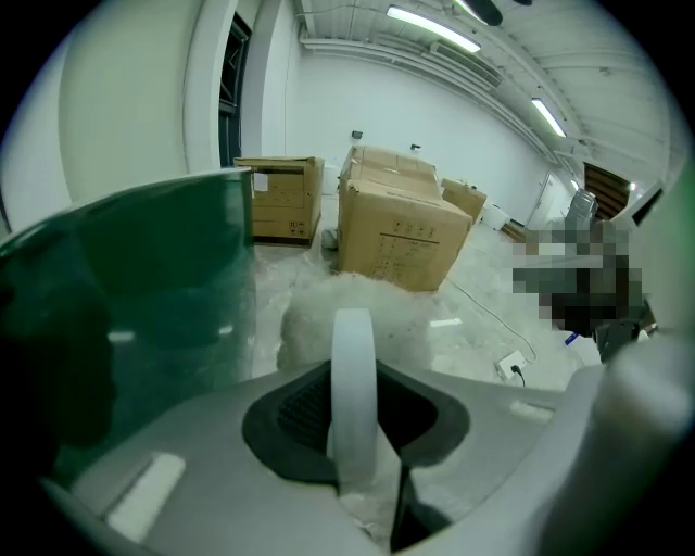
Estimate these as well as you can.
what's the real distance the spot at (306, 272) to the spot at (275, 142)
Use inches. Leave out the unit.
67.2
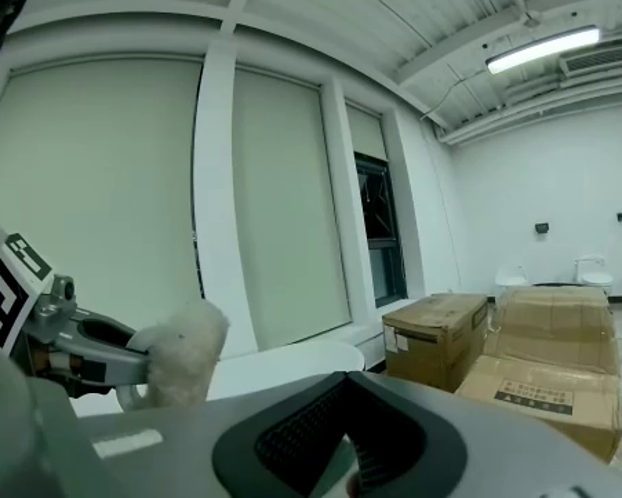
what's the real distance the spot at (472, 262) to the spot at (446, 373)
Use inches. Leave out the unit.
87.7
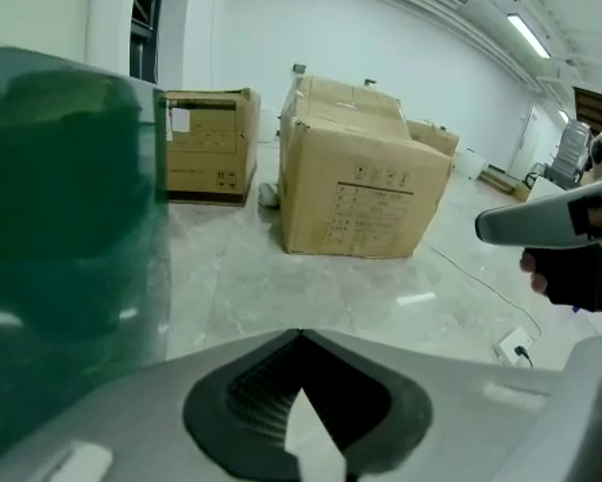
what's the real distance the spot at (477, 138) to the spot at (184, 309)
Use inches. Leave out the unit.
198.9
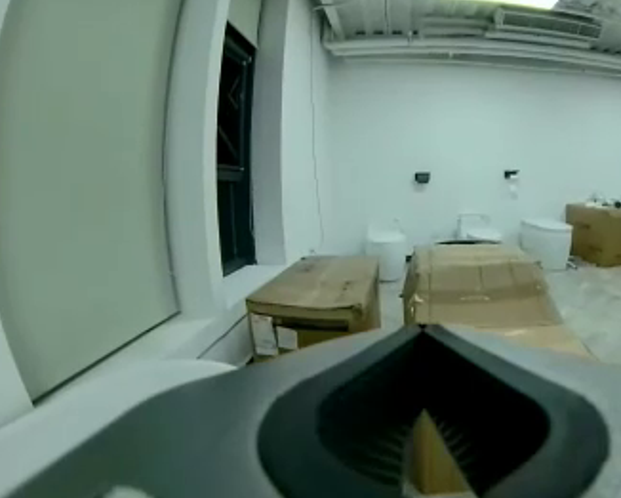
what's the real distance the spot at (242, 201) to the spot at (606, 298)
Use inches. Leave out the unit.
108.3
